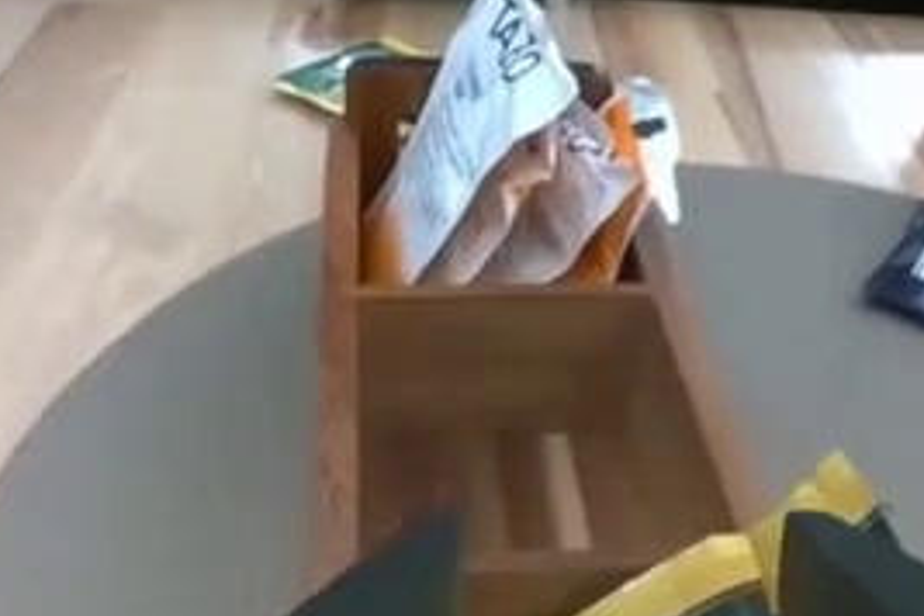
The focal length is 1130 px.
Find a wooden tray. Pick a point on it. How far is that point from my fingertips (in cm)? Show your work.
Where the fingertips would meet: at (640, 557), depth ≈ 10.9 cm
Wooden tray: at (520, 406), depth ≈ 25.6 cm
Forward = object depth - fingertip depth = 25.6 - 10.9 = 14.7 cm
Right of the fingertips ≈ -1.3 cm
Down from the fingertips ≈ -0.9 cm
Distance = √(forward² + right² + down²) = √(14.7² + (-1.3)² + (-0.9)²) = 14.8 cm
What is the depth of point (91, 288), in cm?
31.0
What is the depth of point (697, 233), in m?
0.361
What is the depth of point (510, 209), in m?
0.236
